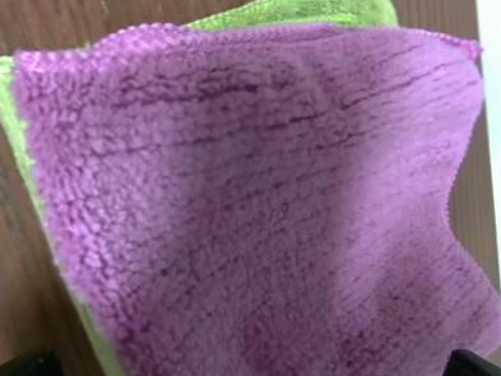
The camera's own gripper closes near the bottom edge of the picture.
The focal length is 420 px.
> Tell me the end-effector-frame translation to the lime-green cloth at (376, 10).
Right: 2.0 in; up: 3.0 in; forward: 4.3 in
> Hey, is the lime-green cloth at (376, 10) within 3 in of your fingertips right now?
No
